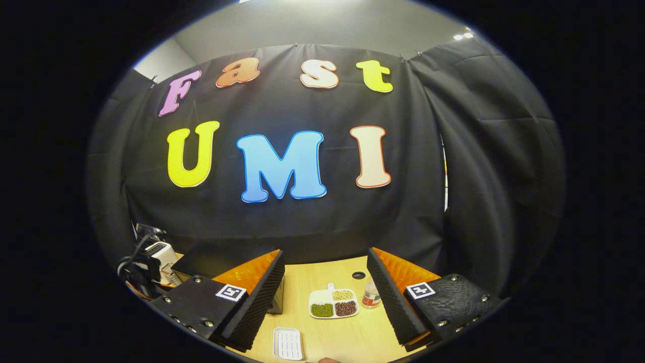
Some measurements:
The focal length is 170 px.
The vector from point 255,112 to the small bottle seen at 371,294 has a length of 0.81 m.
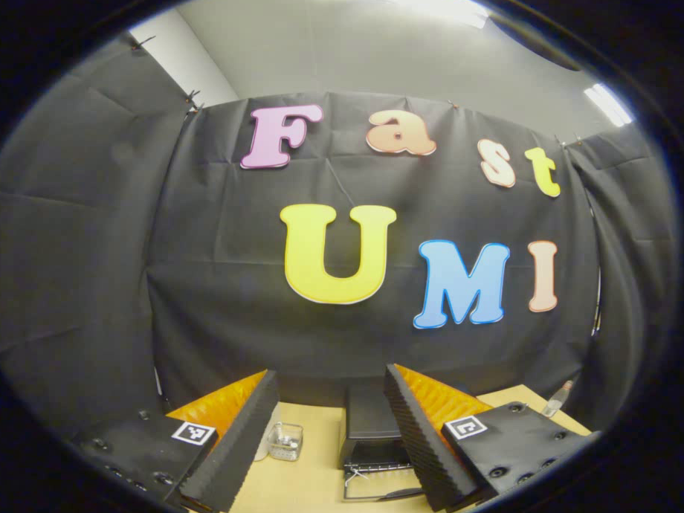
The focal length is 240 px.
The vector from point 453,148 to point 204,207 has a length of 0.97 m.
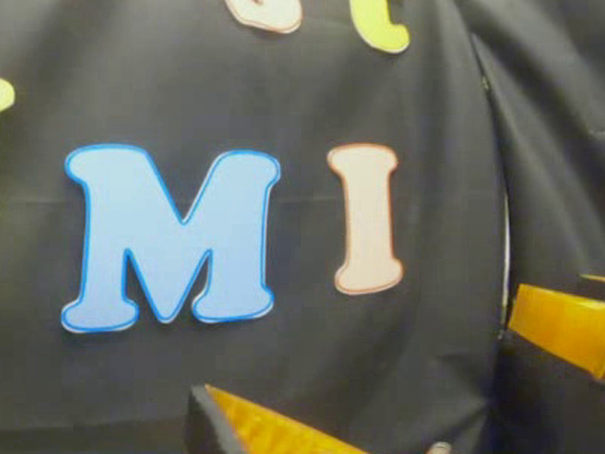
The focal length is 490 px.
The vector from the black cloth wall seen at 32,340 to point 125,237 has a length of 0.22 m.
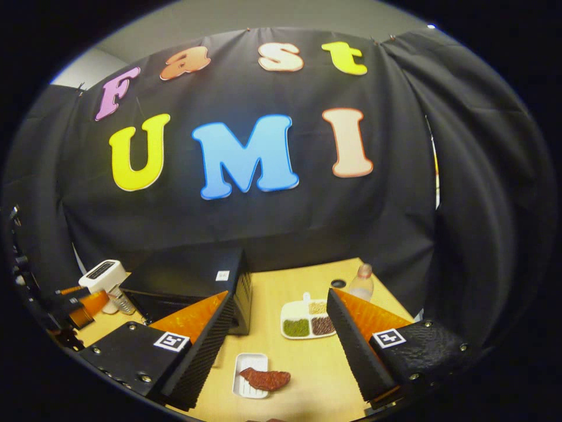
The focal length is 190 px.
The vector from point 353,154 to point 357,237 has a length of 0.35 m.
